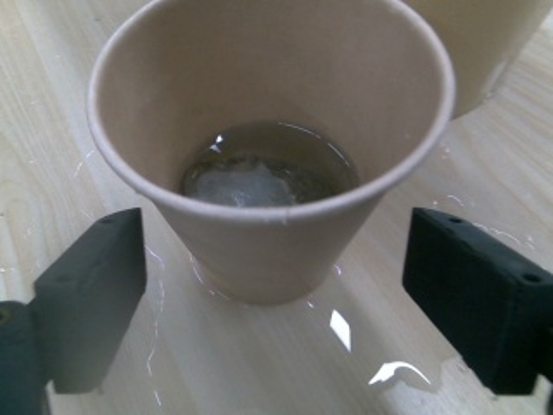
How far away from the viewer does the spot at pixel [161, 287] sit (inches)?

5.4in.

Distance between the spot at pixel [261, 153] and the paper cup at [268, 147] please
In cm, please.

0.3cm.

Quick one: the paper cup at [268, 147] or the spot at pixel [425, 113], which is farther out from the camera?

The paper cup at [268, 147].

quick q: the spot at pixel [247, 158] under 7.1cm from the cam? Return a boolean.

False

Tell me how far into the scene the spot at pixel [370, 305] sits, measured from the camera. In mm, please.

135mm.

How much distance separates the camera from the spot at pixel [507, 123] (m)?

0.178m.

